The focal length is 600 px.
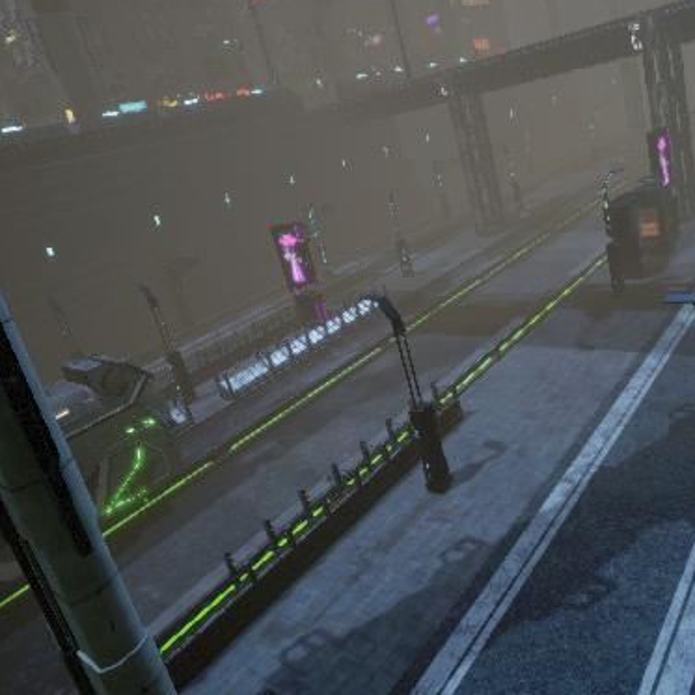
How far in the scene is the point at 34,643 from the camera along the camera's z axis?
18.1 m

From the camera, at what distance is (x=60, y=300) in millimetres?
35810

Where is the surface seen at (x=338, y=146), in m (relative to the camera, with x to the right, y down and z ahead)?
(-0.68, -17.16, 49.18)

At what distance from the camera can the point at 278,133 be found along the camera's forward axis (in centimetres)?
4493

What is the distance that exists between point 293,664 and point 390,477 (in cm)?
568

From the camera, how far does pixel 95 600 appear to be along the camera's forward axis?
8970mm

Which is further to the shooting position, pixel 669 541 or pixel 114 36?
pixel 114 36

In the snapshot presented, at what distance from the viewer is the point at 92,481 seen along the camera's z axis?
20172mm

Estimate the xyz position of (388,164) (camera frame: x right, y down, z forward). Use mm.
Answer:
(3917, -17144, 53835)

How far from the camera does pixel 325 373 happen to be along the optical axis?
27906mm

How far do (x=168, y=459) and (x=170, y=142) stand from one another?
25093 mm

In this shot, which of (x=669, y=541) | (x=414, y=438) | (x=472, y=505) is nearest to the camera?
(x=669, y=541)

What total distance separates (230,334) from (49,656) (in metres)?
21.4

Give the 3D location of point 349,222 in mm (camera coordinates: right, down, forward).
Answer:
(307, -10920, 50712)

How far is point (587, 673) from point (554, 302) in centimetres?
2124

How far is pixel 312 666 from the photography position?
12.9 m

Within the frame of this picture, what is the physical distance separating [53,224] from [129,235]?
173 inches

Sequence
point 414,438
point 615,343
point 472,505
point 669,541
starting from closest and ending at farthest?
point 669,541 → point 472,505 → point 414,438 → point 615,343

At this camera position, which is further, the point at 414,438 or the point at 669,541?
the point at 414,438

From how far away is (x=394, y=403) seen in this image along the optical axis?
2480cm

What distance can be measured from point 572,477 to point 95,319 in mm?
30391

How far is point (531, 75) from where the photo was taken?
114 feet

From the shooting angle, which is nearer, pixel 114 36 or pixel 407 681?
pixel 407 681
